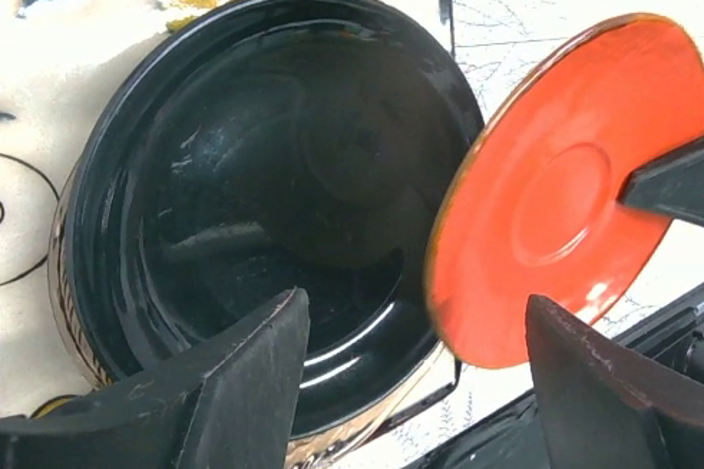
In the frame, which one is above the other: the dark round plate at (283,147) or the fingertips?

In the frame, the dark round plate at (283,147) is above the fingertips.

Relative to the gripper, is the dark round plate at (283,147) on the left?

yep

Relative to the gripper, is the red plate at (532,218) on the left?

nope

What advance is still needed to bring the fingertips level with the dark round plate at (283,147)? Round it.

Roughly 6 centimeters ahead of the tips.

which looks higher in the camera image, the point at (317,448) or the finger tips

The finger tips are higher in the camera image.

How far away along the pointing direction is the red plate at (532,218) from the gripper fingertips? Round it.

3 centimeters forward.

